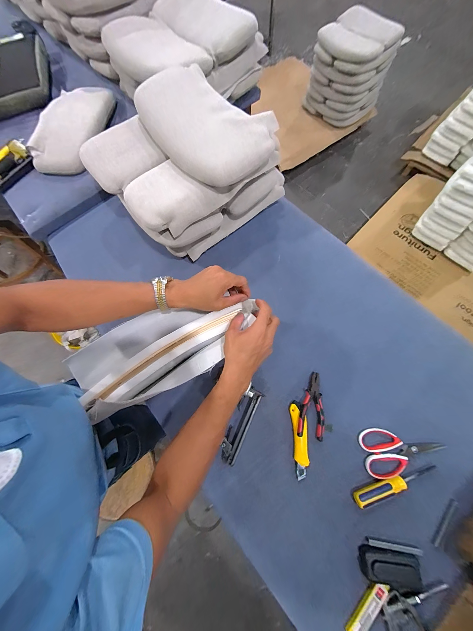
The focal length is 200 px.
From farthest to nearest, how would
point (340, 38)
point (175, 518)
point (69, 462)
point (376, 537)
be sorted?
point (340, 38)
point (376, 537)
point (175, 518)
point (69, 462)

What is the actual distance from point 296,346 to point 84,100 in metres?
1.229

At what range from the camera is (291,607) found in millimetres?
405

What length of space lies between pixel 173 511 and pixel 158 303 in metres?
0.309

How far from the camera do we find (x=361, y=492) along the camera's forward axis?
17.55 inches

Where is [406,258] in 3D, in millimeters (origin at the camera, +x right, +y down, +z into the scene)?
(1098, -365, 1307)

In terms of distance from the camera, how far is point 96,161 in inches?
23.04

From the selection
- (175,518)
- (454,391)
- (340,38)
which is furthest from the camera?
(340,38)

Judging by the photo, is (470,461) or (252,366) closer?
(252,366)

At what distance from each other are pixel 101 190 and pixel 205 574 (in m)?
1.750

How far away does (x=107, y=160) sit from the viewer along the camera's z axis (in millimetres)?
581

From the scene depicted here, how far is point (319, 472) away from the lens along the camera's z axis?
1.542 feet

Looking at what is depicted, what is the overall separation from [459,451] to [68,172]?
1.456 metres

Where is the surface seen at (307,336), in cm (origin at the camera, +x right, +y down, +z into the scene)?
(20.7, 6.0, 59.0)

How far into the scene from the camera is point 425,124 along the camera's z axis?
5.578 feet

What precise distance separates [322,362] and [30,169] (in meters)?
1.234

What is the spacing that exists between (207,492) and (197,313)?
427mm

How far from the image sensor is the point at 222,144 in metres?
0.491

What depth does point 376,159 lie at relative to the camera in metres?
1.716

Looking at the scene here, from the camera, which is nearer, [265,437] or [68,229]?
[265,437]

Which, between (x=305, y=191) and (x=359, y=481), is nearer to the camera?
(x=359, y=481)

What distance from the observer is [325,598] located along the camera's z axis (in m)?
0.407

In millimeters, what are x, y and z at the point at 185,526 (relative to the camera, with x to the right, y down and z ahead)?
(-257, 1061, 1017)
